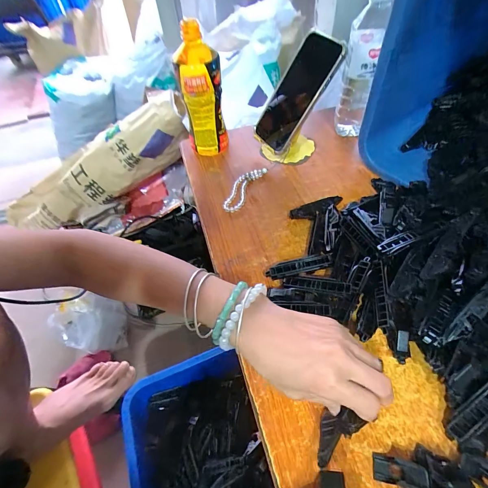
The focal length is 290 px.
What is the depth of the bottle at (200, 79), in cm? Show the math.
Endpoints: (189, 18), (213, 155)
Physical size ≈ 22.8 cm
Size in pixels = √((213 - 189)² + (155 - 18)²) = 139 px
Distance = focal length × physical size / size in pixels = 290 × 22.8 / 139 = 47.6 cm
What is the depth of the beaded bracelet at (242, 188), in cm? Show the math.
Endpoints: (259, 169), (227, 212)
Physical size ≈ 8.6 cm
Size in pixels = √((259 - 227)² + (212 - 169)²) = 54 px
Distance = focal length × physical size / size in pixels = 290 × 8.6 / 54 = 46.2 cm
